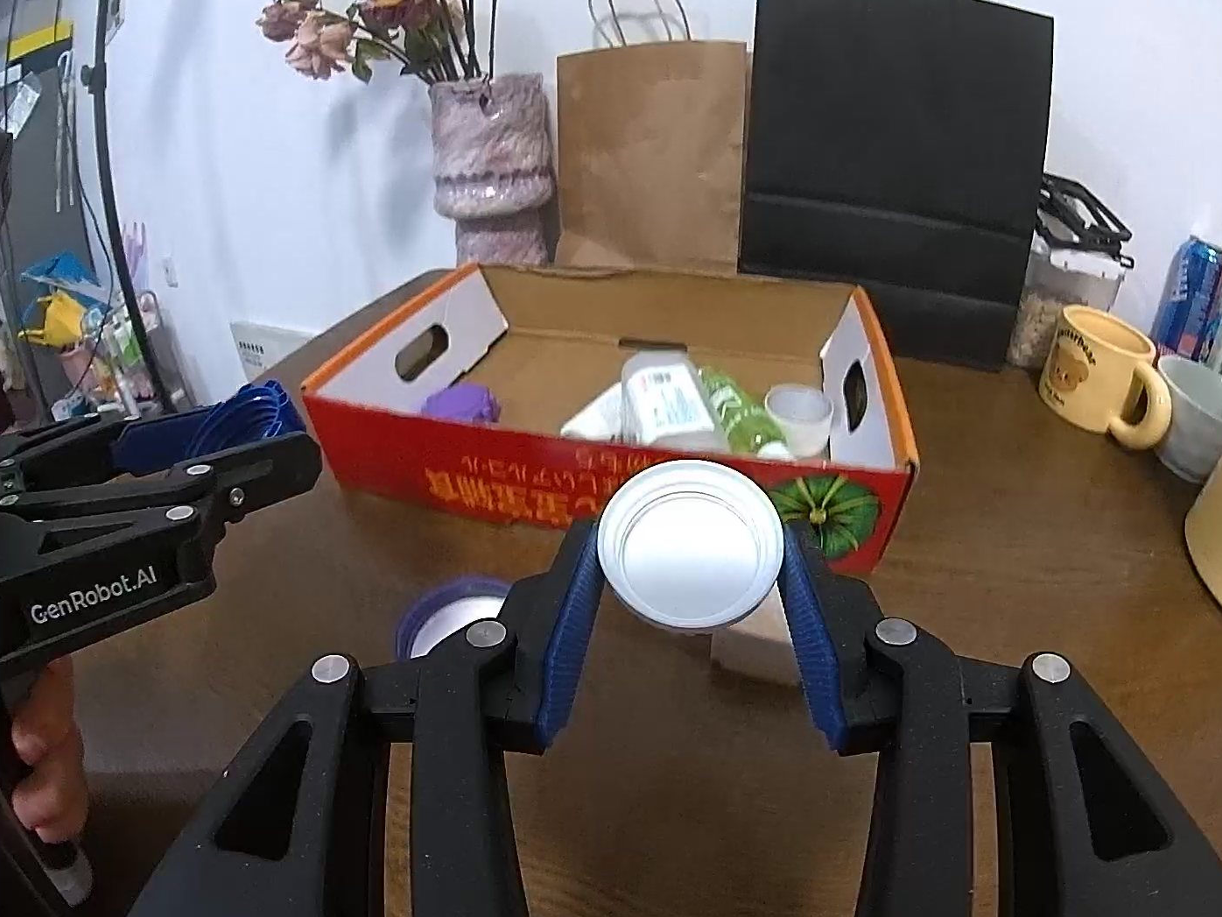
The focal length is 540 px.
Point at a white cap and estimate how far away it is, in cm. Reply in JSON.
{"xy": [689, 554], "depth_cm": 11.1}
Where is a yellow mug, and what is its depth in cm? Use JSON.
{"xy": [1096, 378], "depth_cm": 33.6}
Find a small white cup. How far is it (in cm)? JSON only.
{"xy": [800, 414], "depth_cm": 33.5}
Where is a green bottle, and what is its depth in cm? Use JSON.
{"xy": [743, 410], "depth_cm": 31.5}
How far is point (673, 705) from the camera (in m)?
0.189
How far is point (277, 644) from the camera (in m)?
0.184
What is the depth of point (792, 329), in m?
0.424
